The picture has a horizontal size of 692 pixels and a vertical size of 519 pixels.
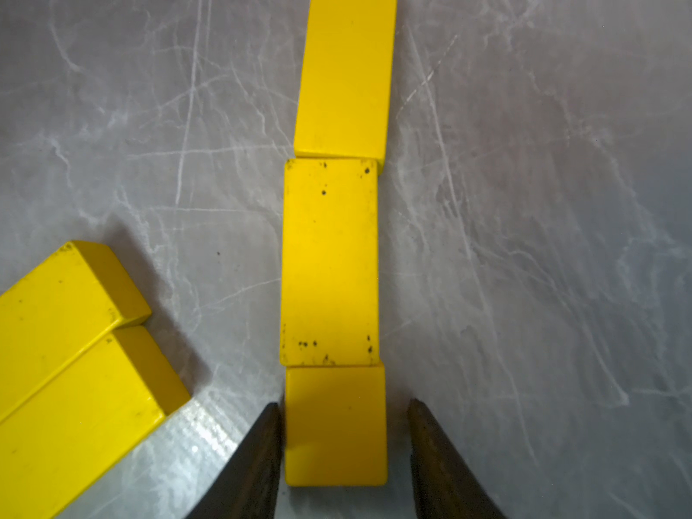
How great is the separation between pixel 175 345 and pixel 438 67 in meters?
0.139

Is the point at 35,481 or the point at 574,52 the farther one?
the point at 574,52

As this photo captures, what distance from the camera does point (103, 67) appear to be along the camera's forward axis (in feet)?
0.378

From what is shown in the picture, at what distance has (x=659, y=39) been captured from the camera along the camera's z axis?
0.114 metres

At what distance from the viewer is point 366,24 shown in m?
0.102

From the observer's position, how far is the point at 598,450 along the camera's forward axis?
0.326 ft

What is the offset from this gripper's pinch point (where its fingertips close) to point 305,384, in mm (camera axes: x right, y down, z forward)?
(-13, -14, -8)

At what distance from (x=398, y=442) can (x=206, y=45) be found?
6.21 inches

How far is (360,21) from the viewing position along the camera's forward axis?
0.335ft

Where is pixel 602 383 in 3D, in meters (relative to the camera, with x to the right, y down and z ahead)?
(0.089, 0.040, 0.102)

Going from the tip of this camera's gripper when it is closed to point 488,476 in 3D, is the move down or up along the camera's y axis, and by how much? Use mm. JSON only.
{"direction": "down", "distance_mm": 19}

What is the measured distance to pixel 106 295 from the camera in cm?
9.1

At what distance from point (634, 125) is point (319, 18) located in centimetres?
12.6

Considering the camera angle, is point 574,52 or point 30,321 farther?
point 574,52

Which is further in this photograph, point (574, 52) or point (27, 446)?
point (574, 52)

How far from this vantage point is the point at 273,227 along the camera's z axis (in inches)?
4.24

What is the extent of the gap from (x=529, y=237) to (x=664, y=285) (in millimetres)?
50

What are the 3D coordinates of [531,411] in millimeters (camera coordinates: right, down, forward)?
(64, 49, 101)

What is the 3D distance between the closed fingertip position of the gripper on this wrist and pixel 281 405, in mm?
24

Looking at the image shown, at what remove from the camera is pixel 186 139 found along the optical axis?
0.112 m

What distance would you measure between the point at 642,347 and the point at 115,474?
187 mm

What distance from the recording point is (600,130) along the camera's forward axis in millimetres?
111

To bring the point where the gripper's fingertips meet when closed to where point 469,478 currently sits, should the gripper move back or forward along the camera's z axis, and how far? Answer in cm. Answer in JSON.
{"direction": "back", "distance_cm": 3.1}

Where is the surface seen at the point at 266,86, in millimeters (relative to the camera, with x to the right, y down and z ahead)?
(-31, -64, 114)
